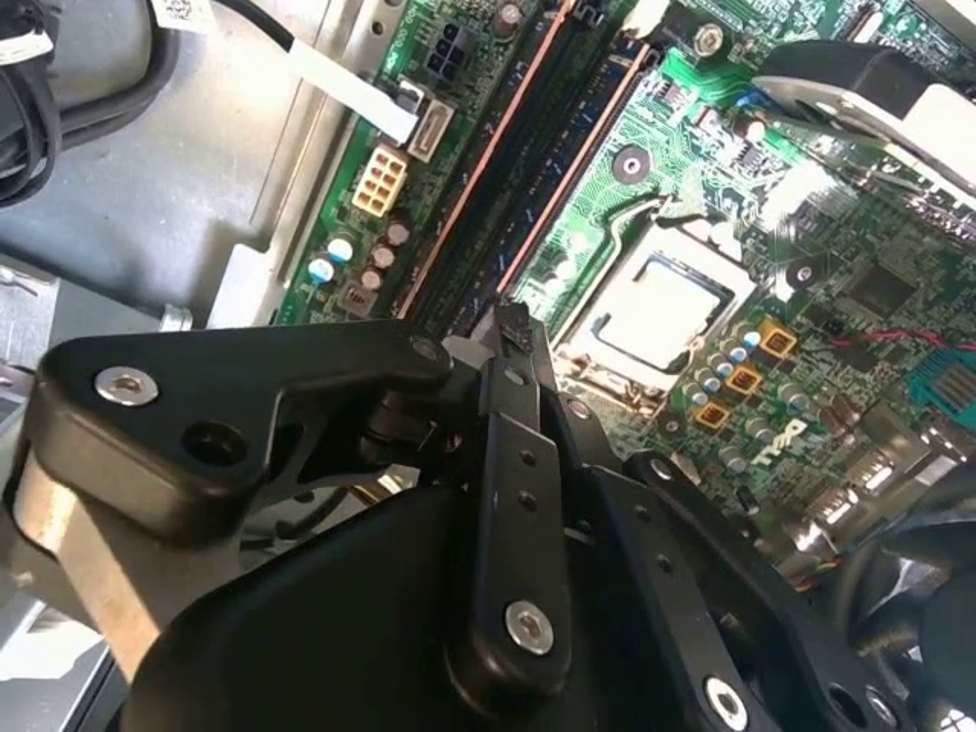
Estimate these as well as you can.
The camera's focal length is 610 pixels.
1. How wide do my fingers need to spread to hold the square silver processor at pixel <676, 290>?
5.6 centimetres
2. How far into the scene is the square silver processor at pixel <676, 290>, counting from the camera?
20.7 centimetres
